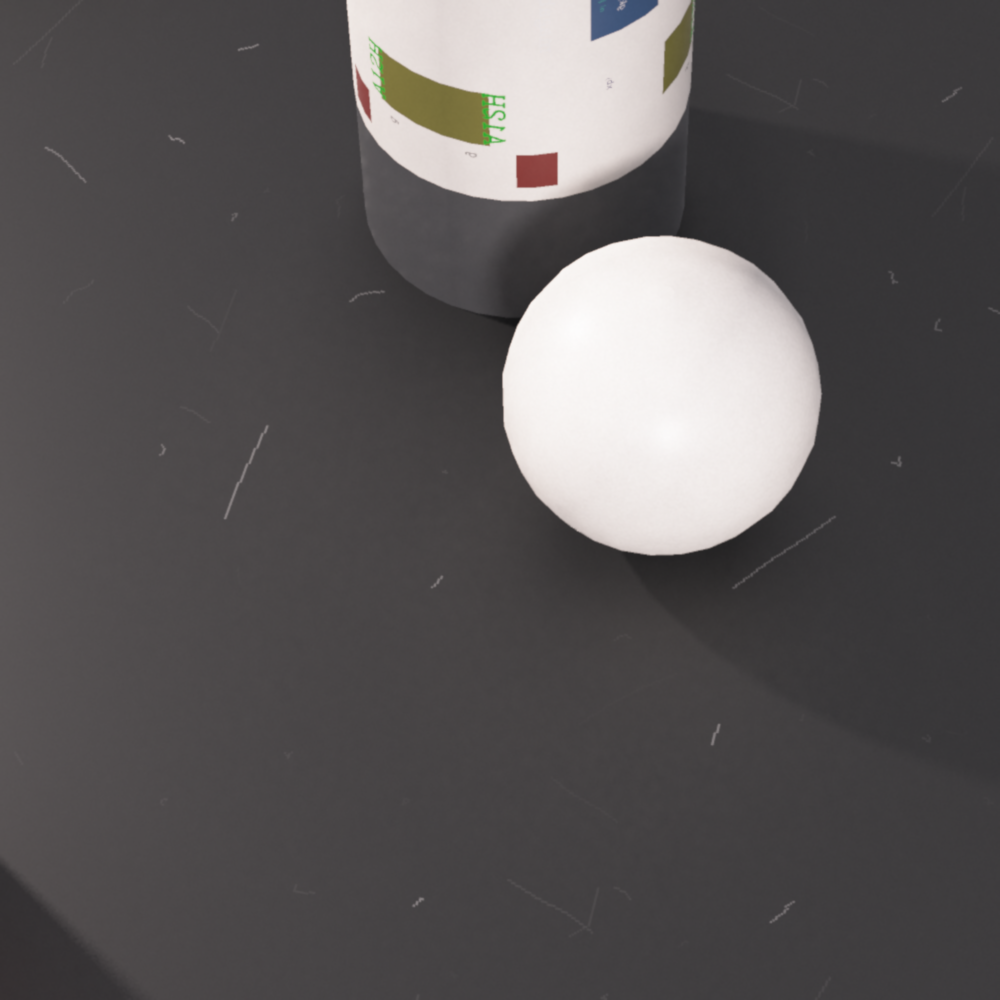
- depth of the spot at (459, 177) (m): 0.624
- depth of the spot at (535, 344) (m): 0.584
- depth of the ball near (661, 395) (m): 0.568
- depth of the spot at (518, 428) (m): 0.589
